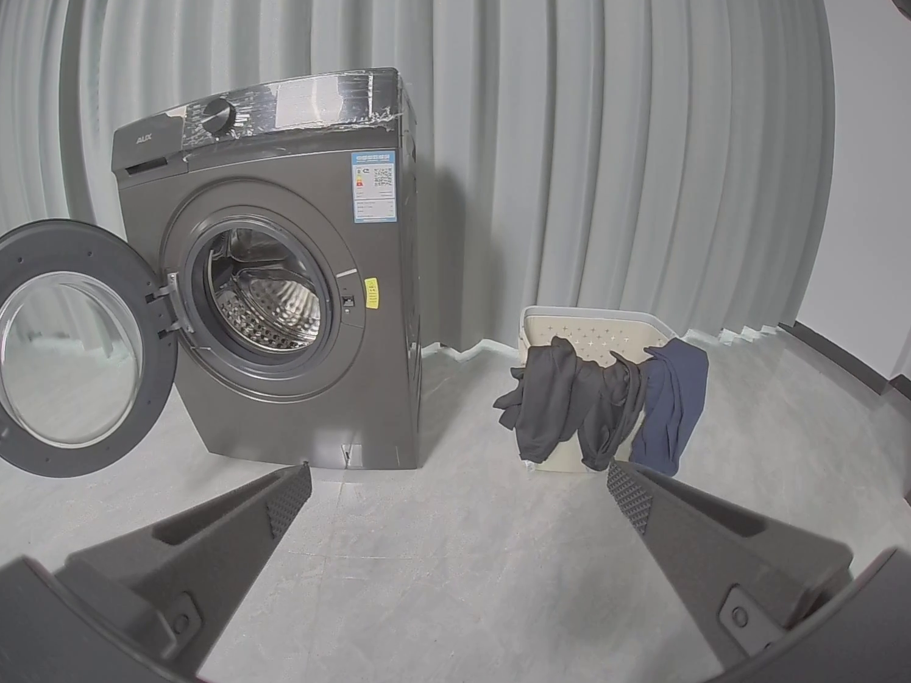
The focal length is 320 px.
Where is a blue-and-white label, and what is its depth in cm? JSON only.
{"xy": [374, 168], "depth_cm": 45.6}
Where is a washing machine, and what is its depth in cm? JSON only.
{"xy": [260, 285], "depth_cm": 83.9}
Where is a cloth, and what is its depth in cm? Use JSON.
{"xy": [674, 369], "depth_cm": 53.7}
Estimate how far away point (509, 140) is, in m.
1.000
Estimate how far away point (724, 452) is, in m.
0.712
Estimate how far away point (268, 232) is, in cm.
48.9
